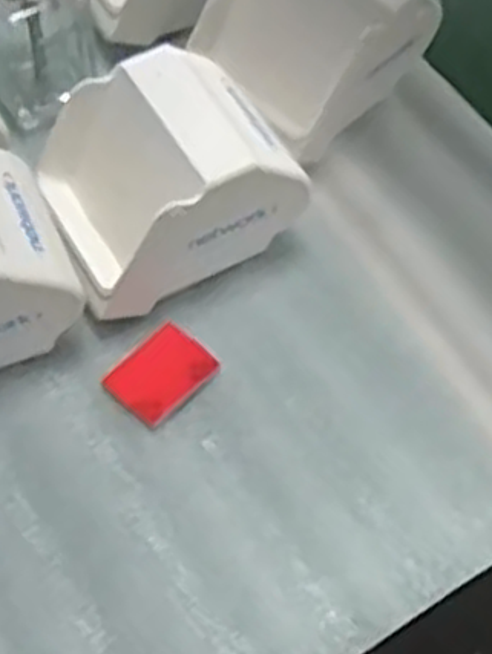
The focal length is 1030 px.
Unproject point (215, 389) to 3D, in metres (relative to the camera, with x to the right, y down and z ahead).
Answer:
(-0.016, 0.032, 0.519)

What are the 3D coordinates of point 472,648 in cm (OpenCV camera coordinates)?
(9.8, 14.0, 44.9)

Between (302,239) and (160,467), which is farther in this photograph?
(302,239)

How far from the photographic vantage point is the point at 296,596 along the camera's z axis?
468mm

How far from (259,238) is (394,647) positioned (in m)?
0.22

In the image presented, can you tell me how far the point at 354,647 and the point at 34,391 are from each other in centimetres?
19.9

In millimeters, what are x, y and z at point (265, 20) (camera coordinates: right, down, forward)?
(10, -167, 591)

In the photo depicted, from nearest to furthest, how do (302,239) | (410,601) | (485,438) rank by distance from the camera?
(410,601)
(485,438)
(302,239)

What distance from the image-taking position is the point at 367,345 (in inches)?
21.65

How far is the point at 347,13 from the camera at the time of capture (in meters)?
0.55

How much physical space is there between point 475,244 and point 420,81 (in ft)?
0.36

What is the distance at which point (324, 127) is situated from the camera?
0.58 metres

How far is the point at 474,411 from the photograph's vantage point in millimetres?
529

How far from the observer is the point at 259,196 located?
50.7 cm

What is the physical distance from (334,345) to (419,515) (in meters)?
0.10

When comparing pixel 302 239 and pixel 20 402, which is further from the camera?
pixel 302 239

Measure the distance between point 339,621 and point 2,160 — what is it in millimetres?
271

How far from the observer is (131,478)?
494mm

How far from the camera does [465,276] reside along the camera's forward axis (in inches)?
22.57

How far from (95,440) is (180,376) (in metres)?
0.05

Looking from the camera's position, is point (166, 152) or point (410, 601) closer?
point (410, 601)

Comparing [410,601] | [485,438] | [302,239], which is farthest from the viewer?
[302,239]

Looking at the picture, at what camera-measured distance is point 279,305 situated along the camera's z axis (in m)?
0.55
